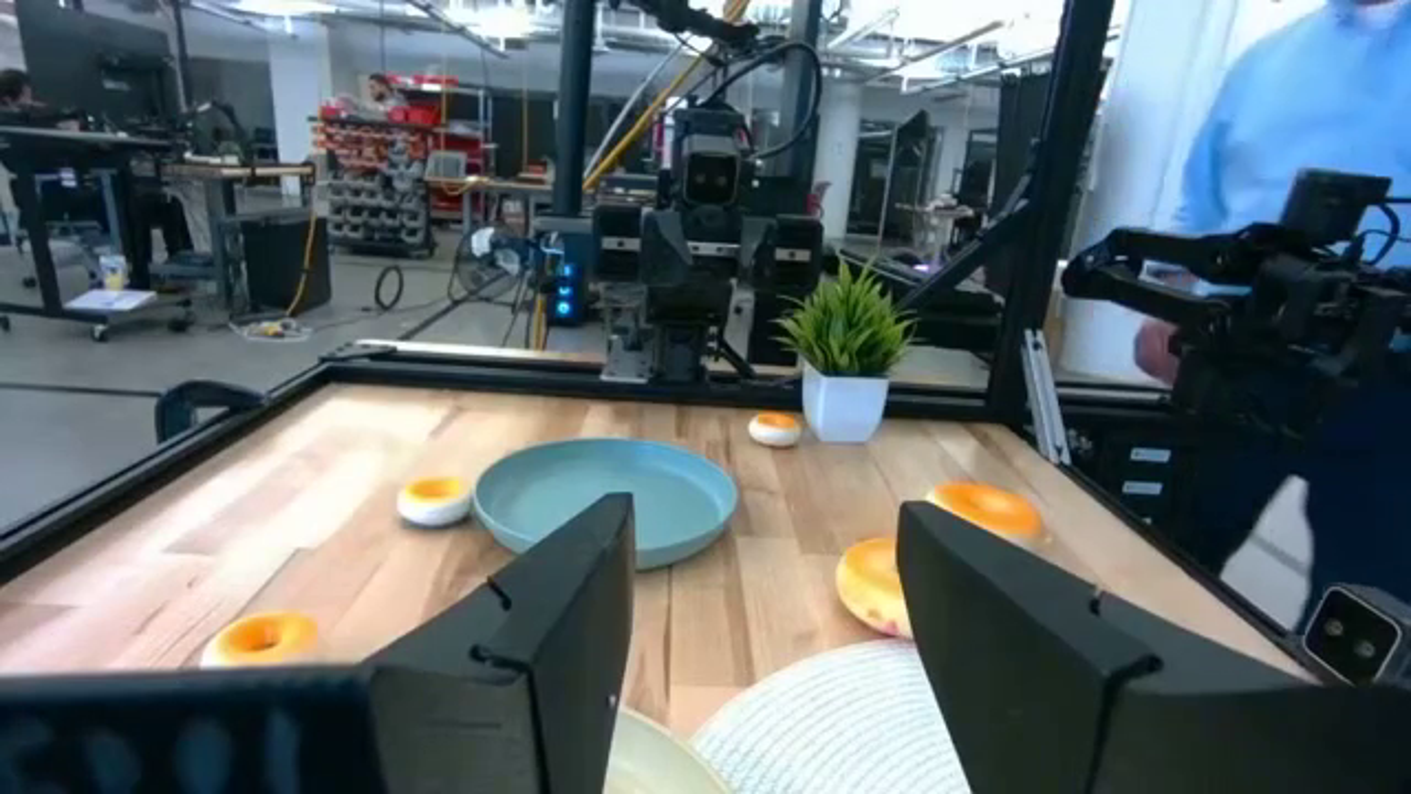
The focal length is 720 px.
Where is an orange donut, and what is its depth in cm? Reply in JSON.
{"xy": [986, 506], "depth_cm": 46.9}
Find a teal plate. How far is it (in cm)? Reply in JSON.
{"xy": [536, 488], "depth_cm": 51.4}
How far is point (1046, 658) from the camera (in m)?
0.069
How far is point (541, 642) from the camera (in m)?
0.062
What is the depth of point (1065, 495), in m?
0.572
